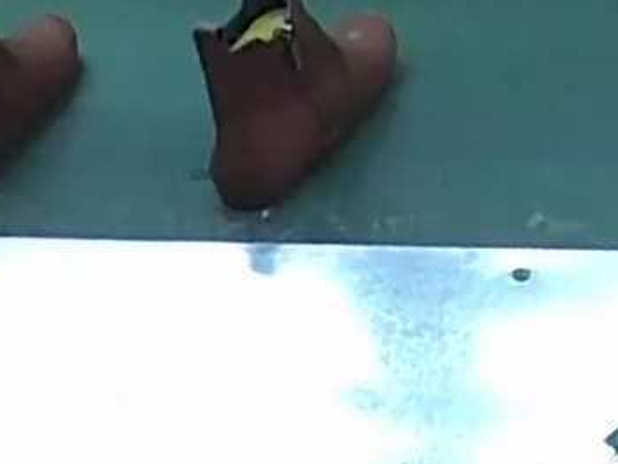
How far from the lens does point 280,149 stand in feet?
2.44

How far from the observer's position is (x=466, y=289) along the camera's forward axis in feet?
2.10

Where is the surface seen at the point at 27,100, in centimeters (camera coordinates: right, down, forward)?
(-23.3, -10.9, 88.1)

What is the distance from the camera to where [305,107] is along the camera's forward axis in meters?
0.76

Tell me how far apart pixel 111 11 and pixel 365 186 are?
0.44 metres

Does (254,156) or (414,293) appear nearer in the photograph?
(414,293)

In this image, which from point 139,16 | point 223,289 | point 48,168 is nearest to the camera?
point 223,289

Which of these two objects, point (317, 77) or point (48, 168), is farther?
point (48, 168)

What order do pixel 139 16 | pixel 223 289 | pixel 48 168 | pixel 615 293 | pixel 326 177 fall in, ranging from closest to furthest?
pixel 615 293, pixel 223 289, pixel 326 177, pixel 48 168, pixel 139 16

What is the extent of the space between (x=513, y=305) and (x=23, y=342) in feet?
1.10

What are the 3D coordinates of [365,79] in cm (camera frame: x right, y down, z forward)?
(4.5, -12.2, 83.3)

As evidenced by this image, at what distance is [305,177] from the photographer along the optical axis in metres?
0.77

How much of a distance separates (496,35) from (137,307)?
522 mm

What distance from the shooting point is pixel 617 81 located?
0.88 meters

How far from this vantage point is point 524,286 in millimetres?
635

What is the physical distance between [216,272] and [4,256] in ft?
0.49

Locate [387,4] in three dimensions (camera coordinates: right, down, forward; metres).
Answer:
(0.085, -0.247, 1.125)

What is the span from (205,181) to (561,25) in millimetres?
454

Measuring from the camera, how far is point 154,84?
98.9 cm

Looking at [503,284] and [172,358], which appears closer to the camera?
[503,284]

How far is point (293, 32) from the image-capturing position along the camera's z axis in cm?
74.1

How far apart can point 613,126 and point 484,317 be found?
0.27 metres

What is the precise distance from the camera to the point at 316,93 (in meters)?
0.77
